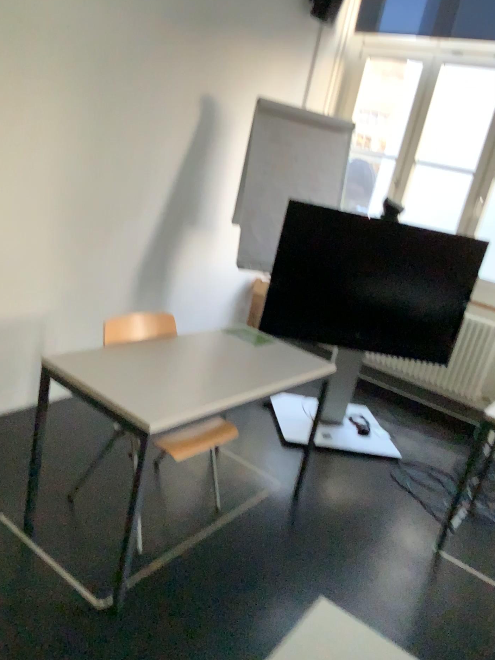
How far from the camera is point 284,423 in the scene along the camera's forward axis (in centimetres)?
351

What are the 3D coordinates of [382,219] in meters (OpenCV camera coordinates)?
(0.83, -0.68, 3.44)

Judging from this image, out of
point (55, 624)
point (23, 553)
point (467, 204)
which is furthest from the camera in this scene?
point (467, 204)

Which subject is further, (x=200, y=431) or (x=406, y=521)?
(x=406, y=521)

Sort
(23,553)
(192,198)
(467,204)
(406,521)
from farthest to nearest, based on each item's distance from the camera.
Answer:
(467,204)
(192,198)
(406,521)
(23,553)

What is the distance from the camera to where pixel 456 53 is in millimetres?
4163

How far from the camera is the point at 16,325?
2961 millimetres

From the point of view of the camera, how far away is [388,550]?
2557mm

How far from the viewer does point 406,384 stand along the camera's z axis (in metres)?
4.44

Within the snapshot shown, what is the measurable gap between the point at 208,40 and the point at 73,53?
3.39 feet

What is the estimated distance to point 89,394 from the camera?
1845 mm

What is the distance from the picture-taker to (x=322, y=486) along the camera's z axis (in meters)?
2.97

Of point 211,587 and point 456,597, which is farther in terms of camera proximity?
point 456,597

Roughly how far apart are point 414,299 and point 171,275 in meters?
1.61

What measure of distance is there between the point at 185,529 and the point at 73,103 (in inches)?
81.7

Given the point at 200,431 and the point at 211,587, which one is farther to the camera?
the point at 200,431

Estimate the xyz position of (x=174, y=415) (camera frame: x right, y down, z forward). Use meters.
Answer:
(-0.23, 0.27, 1.80)

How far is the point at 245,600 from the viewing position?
2.08 m

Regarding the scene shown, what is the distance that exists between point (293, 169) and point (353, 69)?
158 centimetres

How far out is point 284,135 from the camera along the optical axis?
3649 mm

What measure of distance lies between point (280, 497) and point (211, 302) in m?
1.87

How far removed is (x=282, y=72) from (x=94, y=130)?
1.78 metres

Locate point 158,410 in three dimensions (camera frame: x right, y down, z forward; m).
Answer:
(-0.28, 0.26, 1.79)
